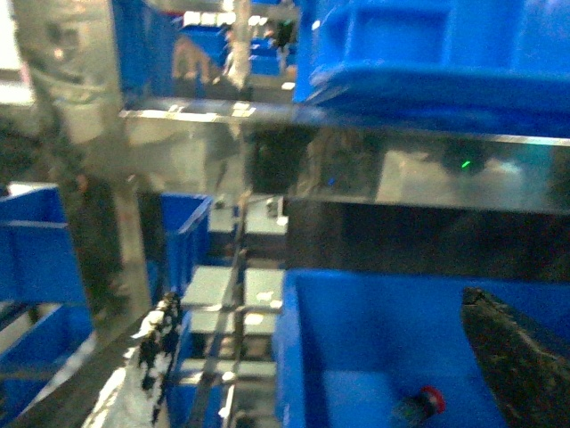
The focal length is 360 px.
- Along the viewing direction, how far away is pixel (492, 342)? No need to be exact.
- approximately 85 millimetres
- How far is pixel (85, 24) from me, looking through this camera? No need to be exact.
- approximately 136 millimetres
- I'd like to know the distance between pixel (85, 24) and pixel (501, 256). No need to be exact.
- approximately 555 millimetres
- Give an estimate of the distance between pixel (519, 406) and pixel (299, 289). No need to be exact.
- approximately 428 millimetres
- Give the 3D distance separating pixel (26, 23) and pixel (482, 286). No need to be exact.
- approximately 552 millimetres
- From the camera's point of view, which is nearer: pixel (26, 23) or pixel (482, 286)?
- pixel (26, 23)
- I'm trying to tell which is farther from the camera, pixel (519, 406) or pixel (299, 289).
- pixel (299, 289)
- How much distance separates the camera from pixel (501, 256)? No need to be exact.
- approximately 519 millimetres
